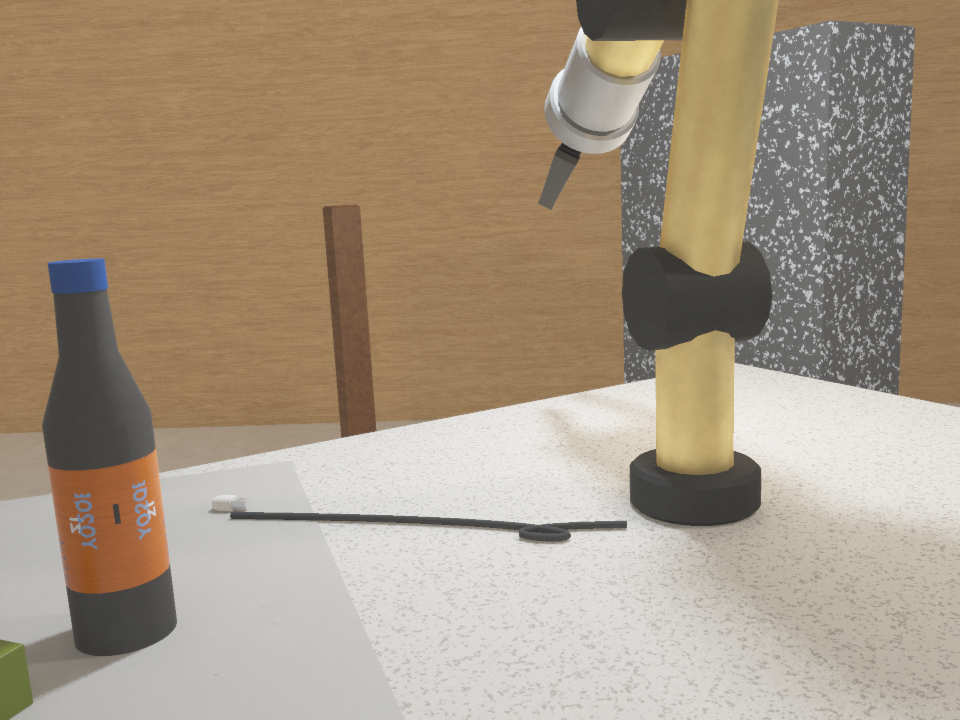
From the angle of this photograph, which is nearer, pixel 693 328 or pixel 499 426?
pixel 693 328

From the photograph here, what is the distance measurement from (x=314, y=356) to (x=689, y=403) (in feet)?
12.003

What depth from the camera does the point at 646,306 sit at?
0.673 m

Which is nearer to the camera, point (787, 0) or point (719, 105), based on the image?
point (719, 105)

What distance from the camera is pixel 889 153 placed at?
1.498m

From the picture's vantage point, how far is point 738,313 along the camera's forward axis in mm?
658

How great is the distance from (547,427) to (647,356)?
962 millimetres

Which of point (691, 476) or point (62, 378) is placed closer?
point (62, 378)

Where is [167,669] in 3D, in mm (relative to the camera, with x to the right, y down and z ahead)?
(-179, 177, 503)

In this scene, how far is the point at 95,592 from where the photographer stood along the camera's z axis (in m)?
0.513

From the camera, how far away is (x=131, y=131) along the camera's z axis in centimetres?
404.5

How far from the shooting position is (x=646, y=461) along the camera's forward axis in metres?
0.722

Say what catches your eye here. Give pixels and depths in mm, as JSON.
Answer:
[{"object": "bottle", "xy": [104, 476], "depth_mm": 502}]

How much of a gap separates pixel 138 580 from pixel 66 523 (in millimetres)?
53

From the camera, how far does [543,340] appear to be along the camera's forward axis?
13.554 ft

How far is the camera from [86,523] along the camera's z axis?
50.5 centimetres

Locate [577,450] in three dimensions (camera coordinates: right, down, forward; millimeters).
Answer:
(97, 90, 877)

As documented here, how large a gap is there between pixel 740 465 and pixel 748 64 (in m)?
0.304
